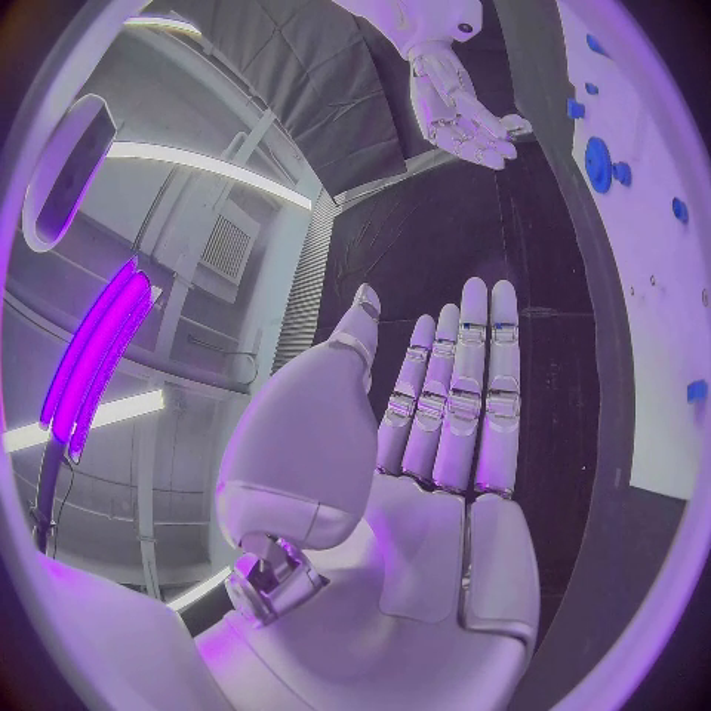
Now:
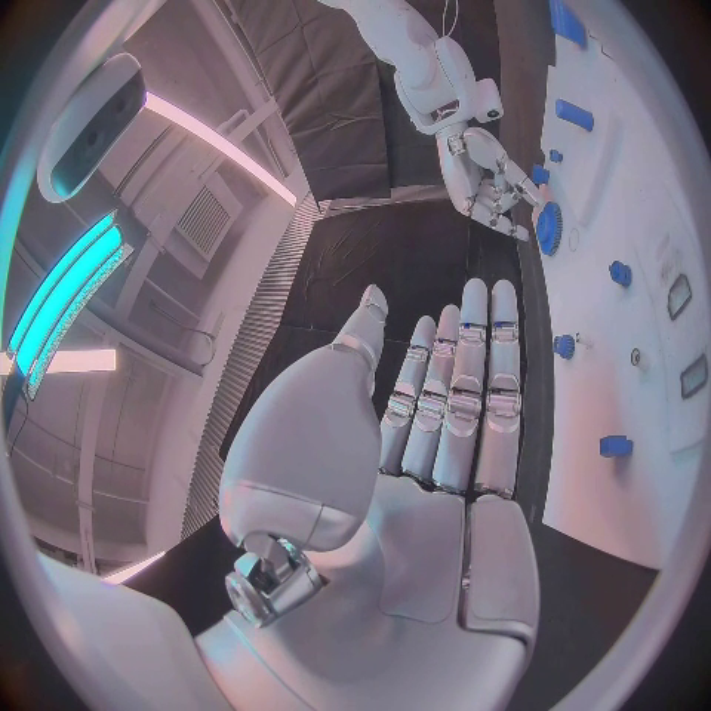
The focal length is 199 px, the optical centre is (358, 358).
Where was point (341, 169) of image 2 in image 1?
[351, 157]
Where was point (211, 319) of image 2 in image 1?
[249, 338]
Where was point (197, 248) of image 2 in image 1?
[224, 275]
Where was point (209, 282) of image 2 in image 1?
[241, 304]
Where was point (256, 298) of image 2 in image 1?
[290, 308]
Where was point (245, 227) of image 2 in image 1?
[266, 243]
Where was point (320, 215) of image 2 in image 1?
[338, 210]
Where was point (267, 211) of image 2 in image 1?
[285, 221]
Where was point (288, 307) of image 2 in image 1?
[322, 309]
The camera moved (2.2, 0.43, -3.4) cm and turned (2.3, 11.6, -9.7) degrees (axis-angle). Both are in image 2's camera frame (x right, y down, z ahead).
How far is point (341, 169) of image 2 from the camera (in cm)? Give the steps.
Same point in image 1: (351, 157)
Lens distortion: small
With the camera's turn undone = (351, 157) rotated by (-2.3, -11.6, 9.7) degrees = (344, 169)
Disparity in x = 344 - 341 = 3 px, too small to triangulate
Depth ≈ 105.0 cm
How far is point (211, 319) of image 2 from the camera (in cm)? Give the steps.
Same point in image 1: (249, 338)
Lens distortion: too large to triangulate
Depth ≈ 165.2 cm
